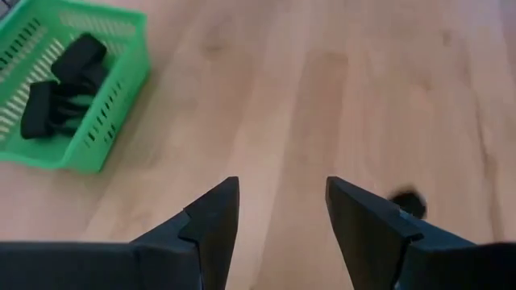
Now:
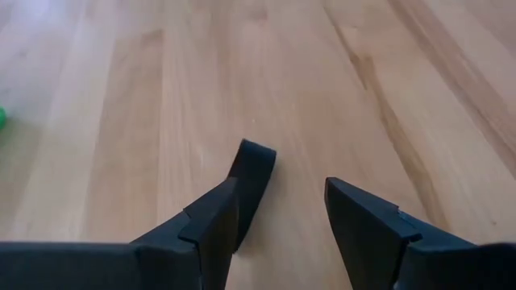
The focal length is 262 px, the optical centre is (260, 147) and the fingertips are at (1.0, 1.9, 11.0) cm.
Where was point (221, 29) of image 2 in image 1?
[393, 80]
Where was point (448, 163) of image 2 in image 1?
out of view
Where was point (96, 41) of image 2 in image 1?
[290, 42]
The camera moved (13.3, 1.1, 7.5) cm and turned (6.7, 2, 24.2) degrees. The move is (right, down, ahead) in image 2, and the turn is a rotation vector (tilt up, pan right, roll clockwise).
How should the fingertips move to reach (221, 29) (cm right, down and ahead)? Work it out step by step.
Match in image 1: (393, 80)
Lens distortion: small
Without the rotation = (393, 80) rotated by (-6.7, -2, -24.2) degrees = (347, 68)
Parallax in x = 347 − 221 = 126 px
Pixels from centre = 347 − 260 = 87 px
Depth = (focal length × move right − pixels from centre × move ahead) / parallax = (262 × 13.3 − 87 × 7.5) / 126 = (3484.6 − 652.5) / 126 = 2832.1 / 126 = 22.5 cm
Right of the camera = (x − centre x) × depth / focal length = (221 − 260) × 22.5 / 262 = -3.3 cm
Down from the camera = (y − centre y) × depth / focal length = (29 − 147) × 22.5 / 262 = -10.1 cm
Offset = (right, down, depth) − fingertips = (-3.3, -10.1, 22.5) − (1.0, 1.9, 11.0) = (-4.3, -12.0, 11.5) cm
Is that point where the fingertips would close? no
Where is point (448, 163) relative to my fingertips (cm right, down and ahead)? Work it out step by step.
Match in image 1: out of view, so can't triangulate
Depth by eye ≈ 13.7 cm
Right of the camera ≈ 10.0 cm
Down from the camera ≈ 0.9 cm
Offset = (right, down, depth) − fingertips = (10.0, 0.9, 13.7) − (1.0, 1.9, 11.0) = (9.0, -1.0, 2.7) cm
Is that point where the fingertips would close? no
